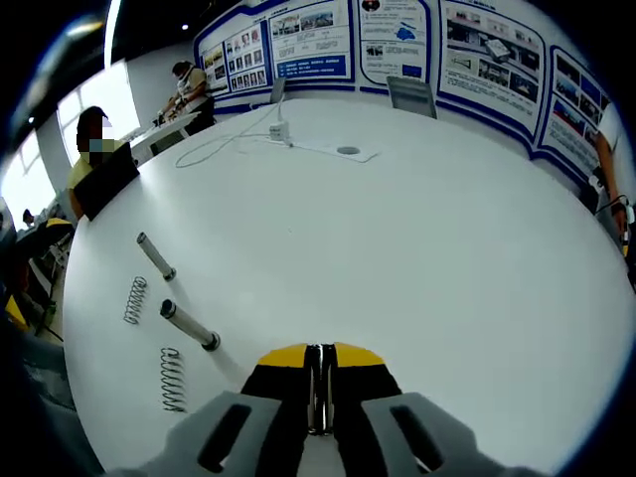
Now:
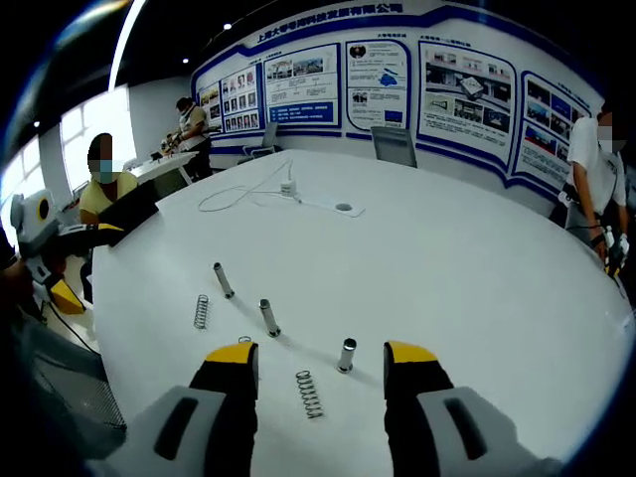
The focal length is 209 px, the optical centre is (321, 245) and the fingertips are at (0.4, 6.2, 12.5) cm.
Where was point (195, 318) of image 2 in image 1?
[126, 309]
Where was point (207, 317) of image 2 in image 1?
[142, 307]
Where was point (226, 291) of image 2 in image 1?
[163, 272]
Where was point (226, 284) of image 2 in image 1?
[160, 262]
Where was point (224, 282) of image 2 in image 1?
[156, 259]
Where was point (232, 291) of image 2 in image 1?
[172, 271]
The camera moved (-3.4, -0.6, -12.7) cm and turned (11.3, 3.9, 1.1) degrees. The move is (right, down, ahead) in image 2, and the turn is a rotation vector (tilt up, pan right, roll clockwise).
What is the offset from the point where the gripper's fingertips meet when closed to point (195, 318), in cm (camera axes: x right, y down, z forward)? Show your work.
Same point in image 1: (126, 309)
Lens distortion: too large to triangulate
Estimated depth: about 23.7 cm
Right of the camera: about -17.4 cm
Down from the camera: about 10.0 cm
From the fingertips = (right, down, depth) - fingertips = (-17.4, 10.0, 23.7) - (0.4, 6.2, 12.5) = (-17.8, 3.8, 11.2) cm
Between the fingers? no
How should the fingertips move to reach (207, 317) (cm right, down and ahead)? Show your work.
Same point in image 1: (142, 307)
Lens distortion: too large to triangulate
Estimated depth: about 24.8 cm
Right of the camera: about -15.8 cm
Down from the camera: about 9.9 cm
From the fingertips = (right, down, depth) - fingertips = (-15.8, 9.9, 24.8) - (0.4, 6.2, 12.5) = (-16.2, 3.7, 12.3) cm
Between the fingers? no
